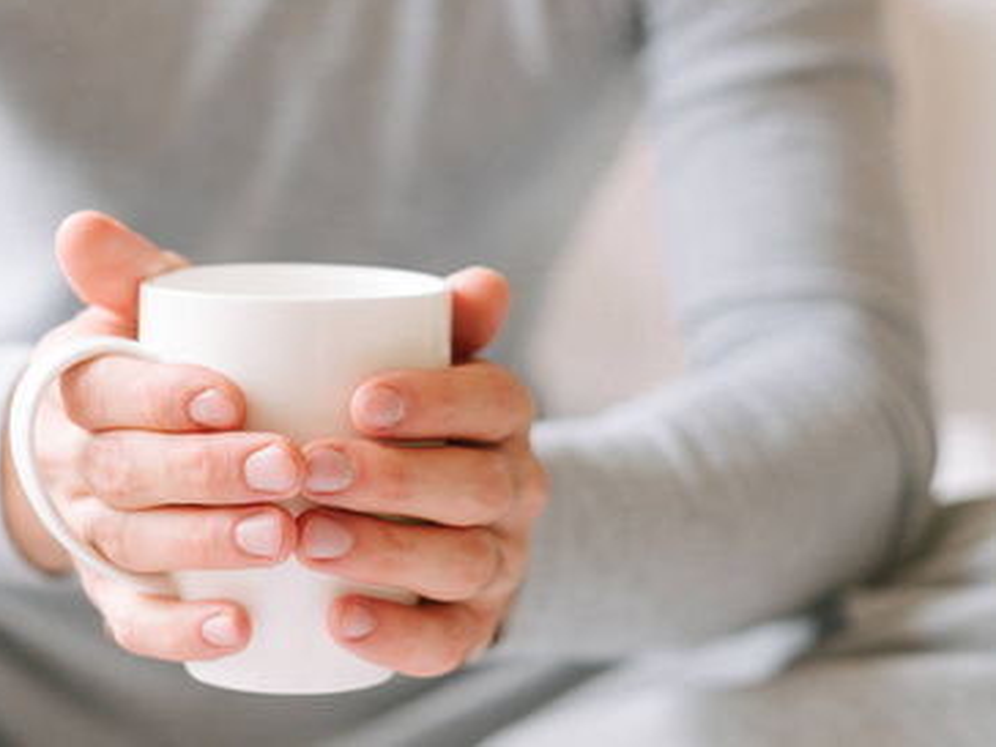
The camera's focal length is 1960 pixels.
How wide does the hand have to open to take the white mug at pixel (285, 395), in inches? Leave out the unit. 4.3
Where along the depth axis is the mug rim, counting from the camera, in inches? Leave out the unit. 22.2
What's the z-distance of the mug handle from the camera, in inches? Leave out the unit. 20.1
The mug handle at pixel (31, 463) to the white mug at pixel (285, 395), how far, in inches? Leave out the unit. 2.7
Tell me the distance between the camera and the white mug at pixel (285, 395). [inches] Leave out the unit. 19.8
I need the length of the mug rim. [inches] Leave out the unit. 3.4
